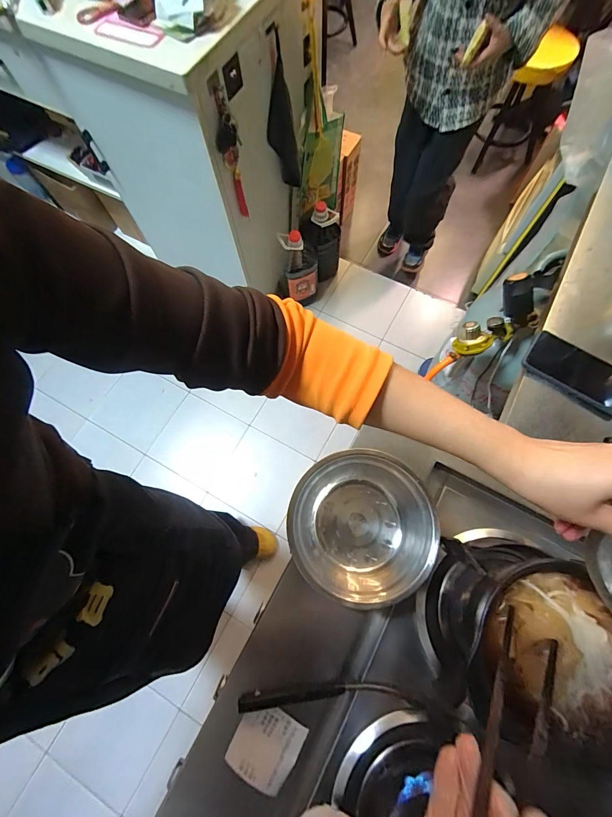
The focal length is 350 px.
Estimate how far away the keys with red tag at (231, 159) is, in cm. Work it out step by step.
Endpoints: (218, 85), (240, 214)
Actual size ≈ 33.9 cm
Size in pixels = √((240 − 218)² + (214 − 85)²) = 131 px
Depth = focal length × actual size / size in pixels = 350 × 33.9 / 131 = 90.6 cm
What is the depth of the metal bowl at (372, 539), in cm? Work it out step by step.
Endpoints: (360, 448), (360, 610)
Actual size ≈ 22.7 cm
Size in pixels = 610 − 448 = 162 px
Depth = focal length × actual size / size in pixels = 350 × 22.7 / 162 = 49.0 cm
